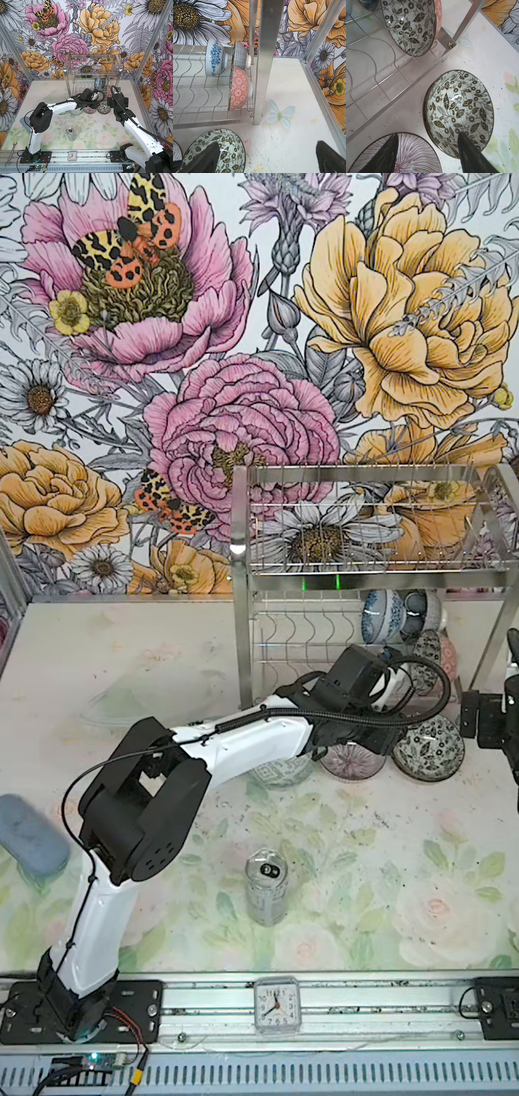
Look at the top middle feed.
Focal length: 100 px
### How far apart sideways are the gripper tips and the blue floral bowl @ [214, 58], and in what direction? (in m) Positive means right.
-0.151

### Report the distance the blue floral bowl @ [214, 58] lies ahead of the fingertips along the gripper's heading. (in m)
0.236

### Tell me whether the hand should shift up or down, as the wrist camera sees it, to point at the blue floral bowl @ [214, 58].
up

